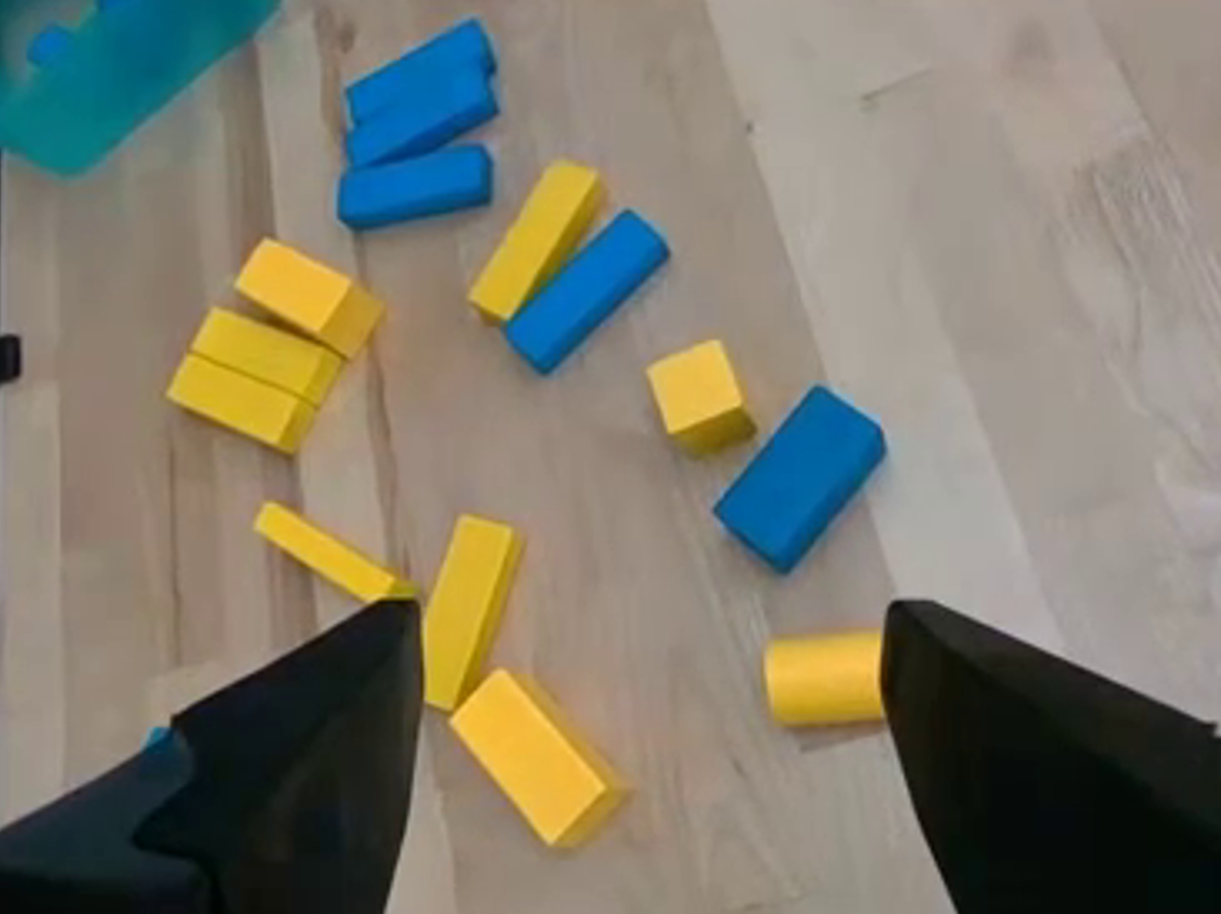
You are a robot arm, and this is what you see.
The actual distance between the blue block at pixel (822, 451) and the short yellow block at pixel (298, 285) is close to 250 millimeters.
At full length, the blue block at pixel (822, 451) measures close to 60 millimeters.
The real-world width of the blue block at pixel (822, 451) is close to 34 millimeters.
